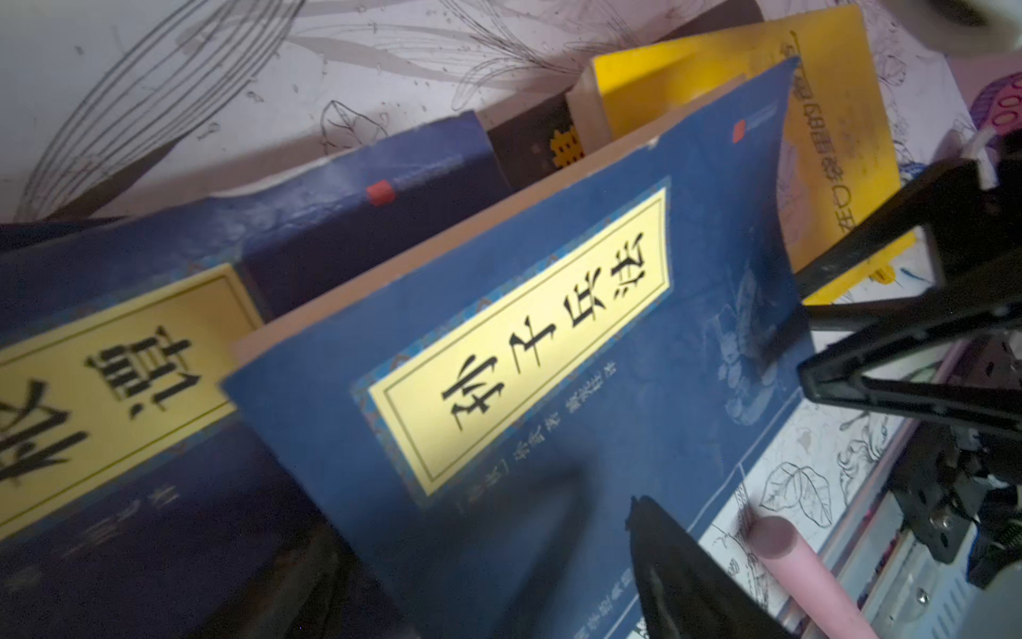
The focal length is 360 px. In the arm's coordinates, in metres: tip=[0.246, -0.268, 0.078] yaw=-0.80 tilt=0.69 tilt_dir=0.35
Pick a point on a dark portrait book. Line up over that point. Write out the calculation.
Dark portrait book: at (537, 371)
Spot straight below the gripper: (487, 519)
Gap right in the image ≈ 0.009 m
Gap up in the image ≈ 0.035 m
Image right, in the arm's axes = (cos(yaw), sin(yaw)) = (cos(-0.80), sin(-0.80)) = (0.697, -0.717)
Image up, in the arm's axes = (-sin(yaw), cos(yaw)) = (0.717, 0.697)
Move = gap right × image right + gap up × image up = 0.009 × (0.697, -0.717) + 0.035 × (0.717, 0.697) = (0.031, 0.018) m
Goal = tip + move = (0.246, -0.268) + (0.031, 0.018) = (0.277, -0.250) m
Distance to move = √(0.031² + 0.018²) = 0.036 m
Lined up already (within 0.02 m)? 0.036 ≥ 0.02, so no
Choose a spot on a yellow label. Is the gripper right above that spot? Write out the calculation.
Yellow label: at (112, 384)
Spot straight below the gripper: (487, 519)
Gap right in the image ≈ -0.080 m
Gap up in the image ≈ 0.033 m
Image right, in the arm's axes = (cos(yaw), sin(yaw)) = (cos(-0.80), sin(-0.80)) = (0.697, -0.717)
Image up, in the arm's axes = (-sin(yaw), cos(yaw)) = (0.717, 0.697)
Move = gap right × image right + gap up × image up = -0.080 × (0.697, -0.717) + 0.033 × (0.717, 0.697) = (-0.032, 0.080) m
Goal = tip + move = (0.246, -0.268) + (-0.032, 0.080) = (0.214, -0.188) m
Distance to move = √((-0.032)² + 0.080²) = 0.086 m
Lined up (within 0.02 m)? 0.086 ≥ 0.02, so no
